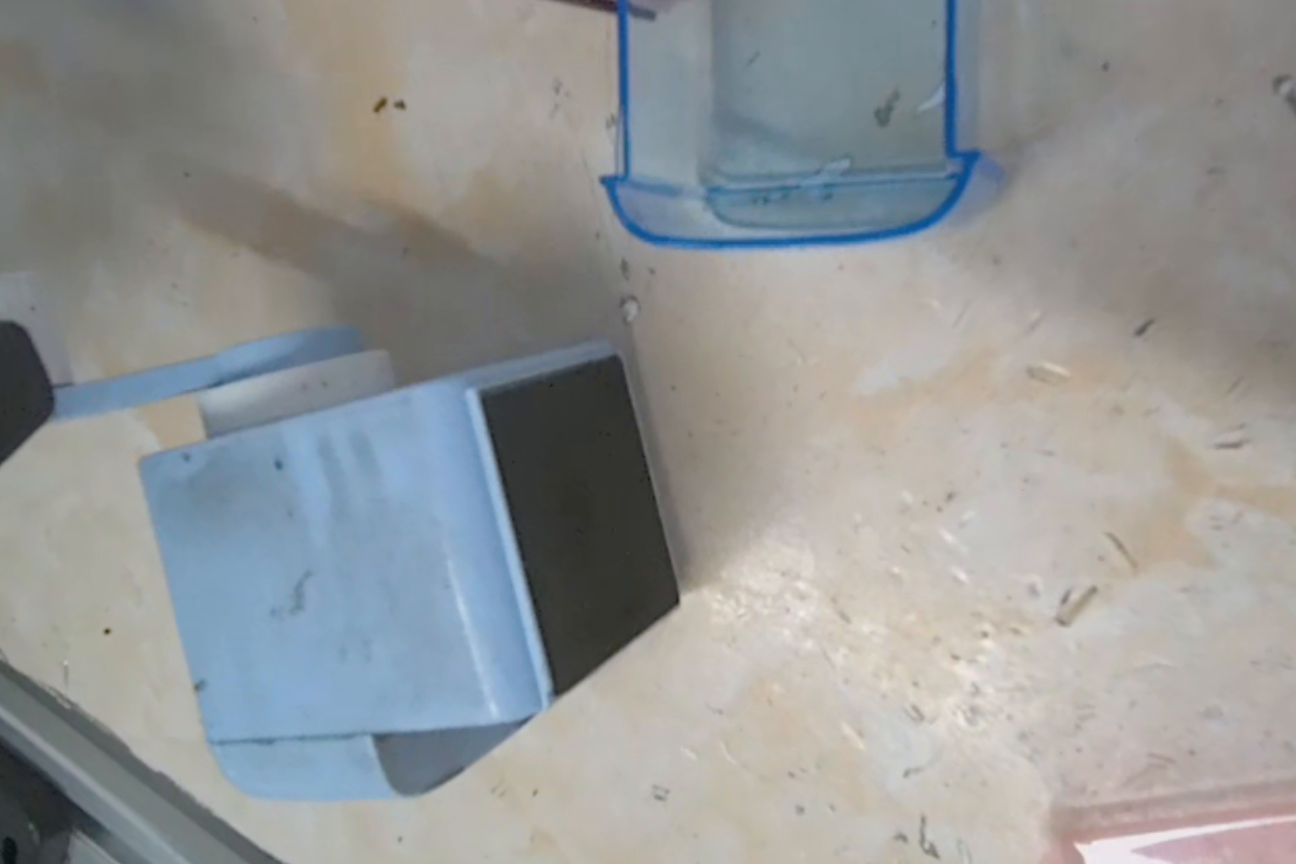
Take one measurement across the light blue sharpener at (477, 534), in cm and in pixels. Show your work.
Real size ≈ 8.6 cm
Endpoints: (174, 606), (656, 493)
Apparent size = √((656 - 174)² + (606 - 493)²) = 495 px
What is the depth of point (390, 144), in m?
0.22
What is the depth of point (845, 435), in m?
0.19
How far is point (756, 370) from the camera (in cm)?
19.6
